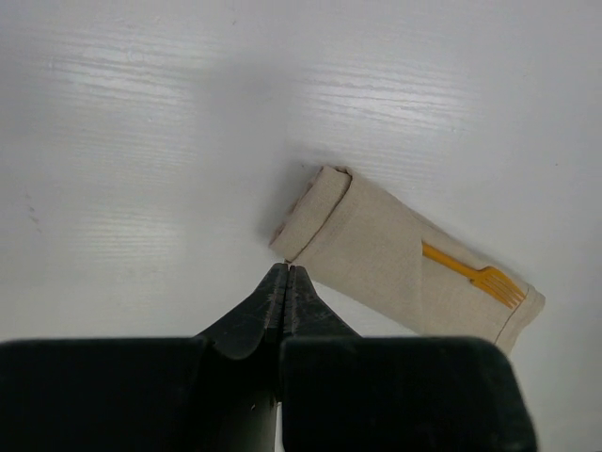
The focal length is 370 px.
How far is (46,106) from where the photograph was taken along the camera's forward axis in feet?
0.72

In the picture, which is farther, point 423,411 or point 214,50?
point 214,50

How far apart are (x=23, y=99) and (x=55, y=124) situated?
20 mm

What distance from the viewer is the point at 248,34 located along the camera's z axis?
230 millimetres

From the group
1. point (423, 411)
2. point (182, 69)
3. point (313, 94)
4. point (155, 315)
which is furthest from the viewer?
point (155, 315)

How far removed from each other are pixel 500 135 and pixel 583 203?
0.391 feet

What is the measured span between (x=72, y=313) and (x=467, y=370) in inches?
11.85

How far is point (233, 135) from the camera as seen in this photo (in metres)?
0.25

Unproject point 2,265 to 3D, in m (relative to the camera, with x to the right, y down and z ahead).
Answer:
(-0.203, 0.023, 0.245)

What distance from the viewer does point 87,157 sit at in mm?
234

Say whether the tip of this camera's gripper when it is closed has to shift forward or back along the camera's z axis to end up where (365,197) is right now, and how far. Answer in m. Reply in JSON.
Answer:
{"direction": "forward", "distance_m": 0.100}

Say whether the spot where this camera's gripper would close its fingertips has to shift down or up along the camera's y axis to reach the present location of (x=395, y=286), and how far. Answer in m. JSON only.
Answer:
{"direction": "down", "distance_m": 0.027}

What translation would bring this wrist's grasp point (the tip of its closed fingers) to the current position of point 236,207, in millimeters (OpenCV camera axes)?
(-43, -33, 117)

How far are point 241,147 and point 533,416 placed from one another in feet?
1.48

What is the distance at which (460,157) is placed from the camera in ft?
0.96

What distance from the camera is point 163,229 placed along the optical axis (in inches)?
10.26

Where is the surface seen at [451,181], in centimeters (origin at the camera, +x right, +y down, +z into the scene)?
(11.9, -4.1, 29.7)

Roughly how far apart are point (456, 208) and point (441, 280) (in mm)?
61

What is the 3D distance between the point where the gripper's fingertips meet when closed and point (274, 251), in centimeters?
13.6

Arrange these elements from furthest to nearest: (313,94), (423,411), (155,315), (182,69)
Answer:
(155,315), (313,94), (182,69), (423,411)

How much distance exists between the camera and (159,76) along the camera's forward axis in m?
0.23

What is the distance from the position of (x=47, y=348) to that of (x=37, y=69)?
0.25m

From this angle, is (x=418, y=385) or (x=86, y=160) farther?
(x=86, y=160)

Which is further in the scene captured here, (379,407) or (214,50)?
(214,50)

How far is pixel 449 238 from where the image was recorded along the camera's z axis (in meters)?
0.30

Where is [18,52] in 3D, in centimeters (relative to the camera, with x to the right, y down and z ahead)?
(-16.3, -10.2, 20.8)

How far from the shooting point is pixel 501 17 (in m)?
0.26
